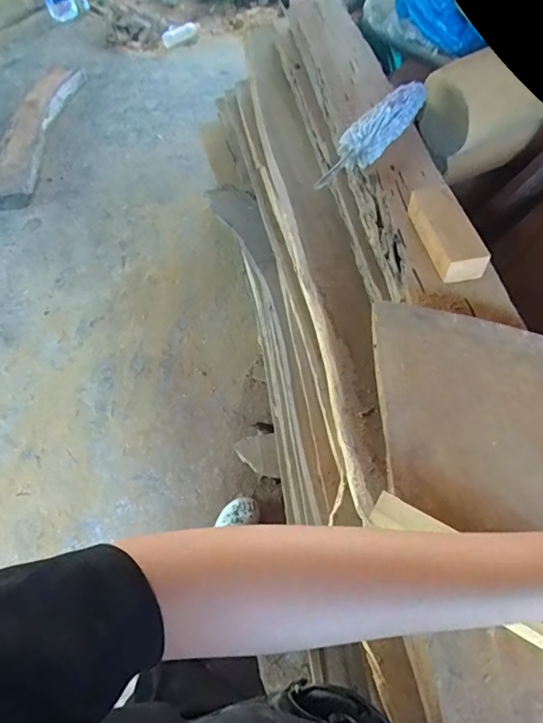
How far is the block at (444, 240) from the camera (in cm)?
66.1
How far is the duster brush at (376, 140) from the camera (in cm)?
80.5
